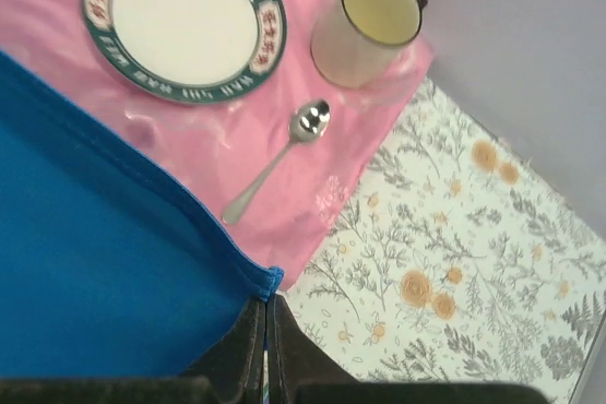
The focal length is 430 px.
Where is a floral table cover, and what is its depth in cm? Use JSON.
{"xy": [456, 270], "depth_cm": 49.2}
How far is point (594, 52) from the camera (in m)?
0.416
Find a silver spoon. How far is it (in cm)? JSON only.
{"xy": [310, 119], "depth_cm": 44.7}
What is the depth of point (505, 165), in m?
0.540
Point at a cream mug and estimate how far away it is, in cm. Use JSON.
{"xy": [371, 21], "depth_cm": 41.5}
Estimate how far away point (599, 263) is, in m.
0.563
